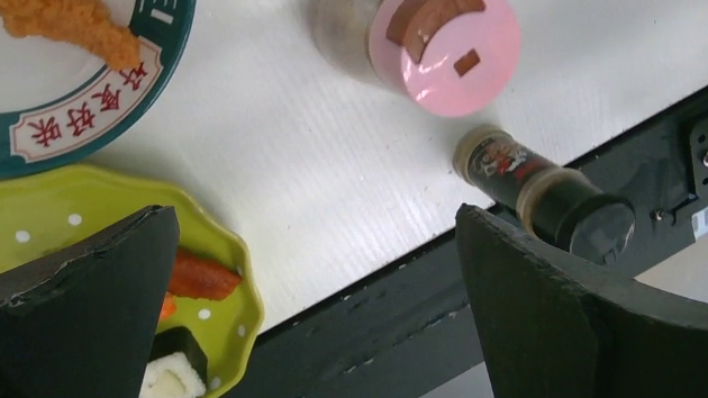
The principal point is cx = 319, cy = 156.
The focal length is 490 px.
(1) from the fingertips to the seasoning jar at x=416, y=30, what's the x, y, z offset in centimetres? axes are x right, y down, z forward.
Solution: (3.5, -6.1, 1.6)
